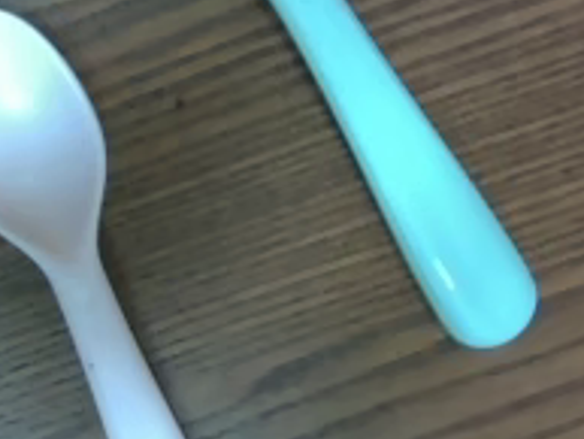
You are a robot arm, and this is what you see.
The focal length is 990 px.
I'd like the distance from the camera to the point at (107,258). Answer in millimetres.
approximately 225 mm
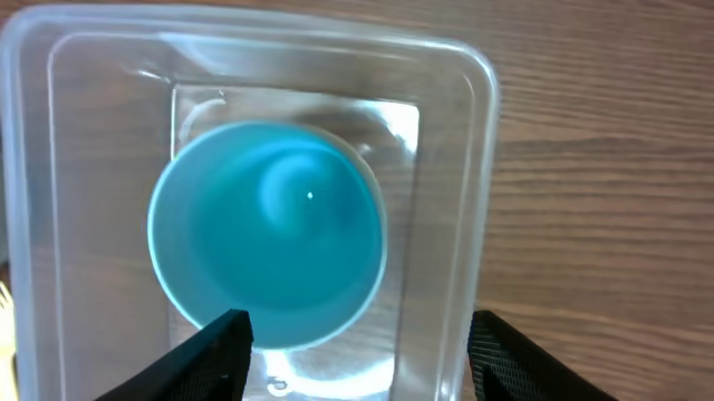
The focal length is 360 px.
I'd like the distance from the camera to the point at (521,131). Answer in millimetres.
approximately 229 mm
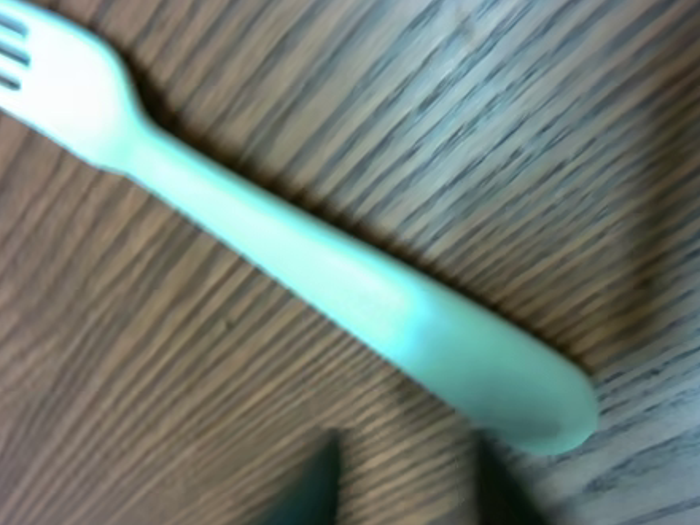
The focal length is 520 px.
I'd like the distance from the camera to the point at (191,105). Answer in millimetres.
approximately 109 mm
